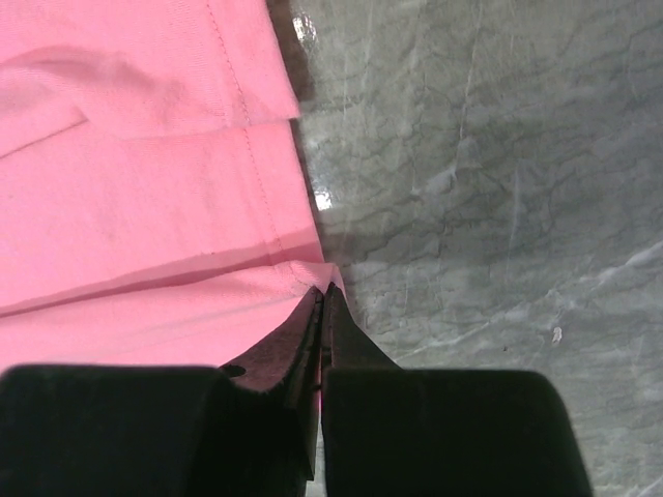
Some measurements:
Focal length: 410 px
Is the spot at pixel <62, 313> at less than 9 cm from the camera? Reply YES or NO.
NO

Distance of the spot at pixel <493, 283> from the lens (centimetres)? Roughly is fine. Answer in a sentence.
The camera sees the spot at pixel <493, 283> at a depth of 16 cm.

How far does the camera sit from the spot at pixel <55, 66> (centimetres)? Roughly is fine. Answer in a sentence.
The distance between the lens and the spot at pixel <55, 66> is 14 cm.

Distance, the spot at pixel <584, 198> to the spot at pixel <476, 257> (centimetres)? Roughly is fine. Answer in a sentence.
The distance from the spot at pixel <584, 198> to the spot at pixel <476, 257> is 4 cm.

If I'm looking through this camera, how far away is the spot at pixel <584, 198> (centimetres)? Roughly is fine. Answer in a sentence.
The spot at pixel <584, 198> lies at roughly 14 cm from the camera.

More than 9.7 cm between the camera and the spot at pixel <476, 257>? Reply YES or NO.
YES

